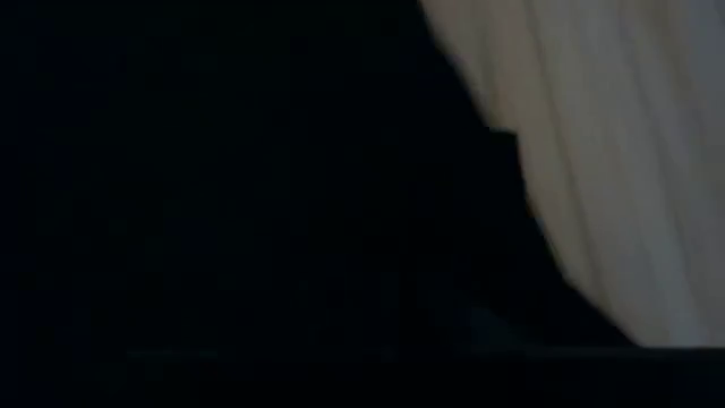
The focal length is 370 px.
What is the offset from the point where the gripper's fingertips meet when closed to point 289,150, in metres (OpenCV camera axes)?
(-0.039, -0.039, 0.028)

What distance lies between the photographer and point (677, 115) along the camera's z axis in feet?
0.513

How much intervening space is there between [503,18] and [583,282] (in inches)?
4.47

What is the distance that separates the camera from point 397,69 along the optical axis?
0.146 m

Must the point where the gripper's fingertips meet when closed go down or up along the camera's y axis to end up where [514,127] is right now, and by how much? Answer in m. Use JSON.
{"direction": "up", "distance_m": 0.050}

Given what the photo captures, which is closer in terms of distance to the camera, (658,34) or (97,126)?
(97,126)

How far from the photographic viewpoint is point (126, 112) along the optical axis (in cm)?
13.4

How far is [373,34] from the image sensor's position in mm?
148

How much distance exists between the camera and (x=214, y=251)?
129 millimetres

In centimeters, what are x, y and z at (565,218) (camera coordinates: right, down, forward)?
(7.8, 0.5, 14.2)

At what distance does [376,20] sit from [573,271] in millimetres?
125

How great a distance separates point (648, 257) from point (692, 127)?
2.49 inches

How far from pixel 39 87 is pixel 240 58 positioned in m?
0.073

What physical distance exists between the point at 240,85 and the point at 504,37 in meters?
0.111

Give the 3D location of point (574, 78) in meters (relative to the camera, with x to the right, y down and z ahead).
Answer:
(0.089, -0.054, 0.155)

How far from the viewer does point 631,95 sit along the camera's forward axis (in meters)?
0.156

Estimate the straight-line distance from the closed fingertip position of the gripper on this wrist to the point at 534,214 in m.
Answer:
0.065

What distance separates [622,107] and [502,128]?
5.6cm

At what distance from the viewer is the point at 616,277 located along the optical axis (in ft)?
0.457

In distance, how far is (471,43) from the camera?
15.2 cm

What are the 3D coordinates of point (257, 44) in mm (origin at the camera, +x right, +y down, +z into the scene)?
(-42, -63, 142)

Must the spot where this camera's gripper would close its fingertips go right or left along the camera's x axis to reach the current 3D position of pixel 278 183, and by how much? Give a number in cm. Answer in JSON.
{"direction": "left", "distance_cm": 4.2}

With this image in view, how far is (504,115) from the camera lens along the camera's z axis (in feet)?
0.484
